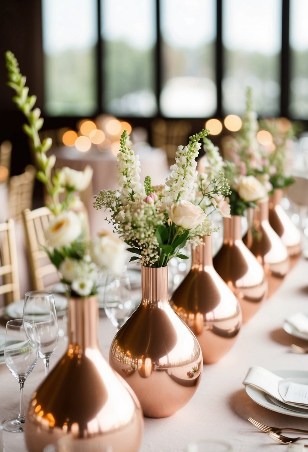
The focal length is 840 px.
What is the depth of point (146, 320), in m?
1.436
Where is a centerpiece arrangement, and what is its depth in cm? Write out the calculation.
Pixel: (153, 245)
Edge pixels: (157, 416), (178, 148)
Span in pixels = √((178 − 157)² + (416 − 148)²) = 269 px
Real span ≈ 45.7 cm
Depth = focal length × real span ÷ span in pixels = 840 × 45.7 ÷ 269 = 142.7 cm
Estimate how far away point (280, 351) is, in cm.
173.8
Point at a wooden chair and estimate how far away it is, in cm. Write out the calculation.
Pixel: (37, 249)
Edge pixels: (34, 209), (42, 289)
Span in pixels = √((42 − 34)² + (289 − 209)²) = 80 px
Real span ≈ 24.9 cm
Depth = focal length × real span ÷ span in pixels = 840 × 24.9 ÷ 80 = 261.4 cm
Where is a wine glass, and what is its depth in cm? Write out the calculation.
Pixel: (20, 360)
Edge pixels: (16, 430), (22, 320)
Span in pixels = √((22 − 16)² + (430 − 320)²) = 110 px
Real span ≈ 19.3 cm
Depth = focal length × real span ÷ span in pixels = 840 × 19.3 ÷ 110 = 147.4 cm
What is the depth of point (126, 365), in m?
1.429
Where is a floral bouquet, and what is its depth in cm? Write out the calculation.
Pixel: (65, 209)
Edge pixels: (7, 51), (96, 292)
Span in pixels = √((96 − 7)² + (292 − 51)²) = 257 px
Real span ≈ 36.9 cm
Depth = focal length × real span ÷ span in pixels = 840 × 36.9 ÷ 257 = 120.6 cm
